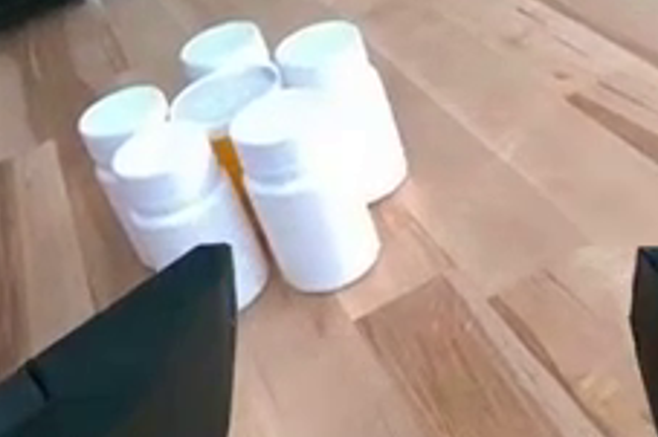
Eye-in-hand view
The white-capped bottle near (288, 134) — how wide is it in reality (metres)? 0.037 metres wide.
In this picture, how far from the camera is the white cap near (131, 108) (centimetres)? About 37.5 centimetres from the camera.
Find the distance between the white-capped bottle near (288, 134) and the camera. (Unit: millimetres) 327 millimetres or so.
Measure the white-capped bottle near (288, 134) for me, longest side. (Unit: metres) Roughly 0.076 metres at its longest.
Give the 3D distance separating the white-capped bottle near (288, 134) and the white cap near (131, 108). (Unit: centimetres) It comes to 8.2 centimetres.
